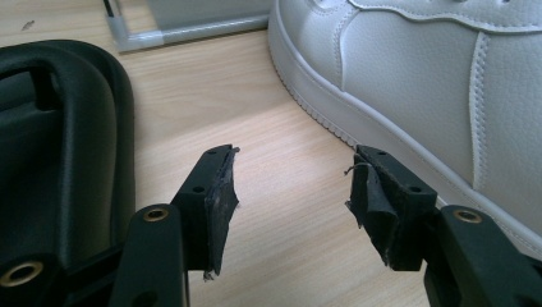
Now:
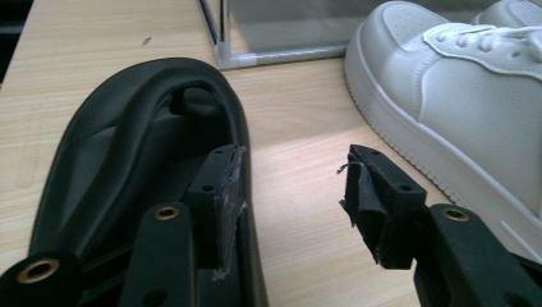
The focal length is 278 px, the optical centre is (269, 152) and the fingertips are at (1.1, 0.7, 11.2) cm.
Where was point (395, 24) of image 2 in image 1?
out of view
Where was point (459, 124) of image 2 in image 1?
[383, 88]
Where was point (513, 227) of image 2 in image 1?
[447, 200]
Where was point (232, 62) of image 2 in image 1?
[132, 42]
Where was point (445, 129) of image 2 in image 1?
[369, 96]
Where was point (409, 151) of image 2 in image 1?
[337, 125]
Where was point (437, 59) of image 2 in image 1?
[355, 14]
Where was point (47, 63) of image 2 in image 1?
out of view
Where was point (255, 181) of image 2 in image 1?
[152, 181]
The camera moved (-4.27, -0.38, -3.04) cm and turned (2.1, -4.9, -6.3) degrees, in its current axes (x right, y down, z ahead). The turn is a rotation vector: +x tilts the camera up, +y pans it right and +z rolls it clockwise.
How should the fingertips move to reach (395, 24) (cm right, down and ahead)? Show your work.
Same point in image 1: out of view, so can't triangulate
Depth ≈ 22.3 cm
Right of the camera ≈ 10.2 cm
Down from the camera ≈ -10.4 cm
Offset = (right, down, depth) − fingertips = (10.2, -10.4, 22.3) − (1.1, 0.7, 11.2) = (9.1, -11.1, 11.1) cm
Is that point where the fingertips would close? no
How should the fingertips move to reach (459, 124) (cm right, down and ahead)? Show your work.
Same point in image 1: (383, 88)
Lens distortion: small
With the camera's turn undone = (383, 88) rotated by (-2.1, 4.9, 6.3) degrees = (417, 111)
Parallax in x = 417 − 459 = -42 px
Pixels from centre = 417 − 269 = 148 px
Depth = (focal length × move right − pixels from centre × move ahead) ÷ parallax = (278 × (-4.27) − 148 × (-3.04)) ÷ (-42) = (-1187.06 − (-449.92)) ÷ (-42) = -737.14 ÷ (-42) = 17.6 cm
Right of the camera ≈ 12.2 cm
Down from the camera ≈ -1.8 cm
Offset = (right, down, depth) − fingertips = (12.2, -1.8, 17.6) − (1.1, 0.7, 11.2) = (11.1, -2.5, 6.4) cm
Is that point where the fingertips would close? no
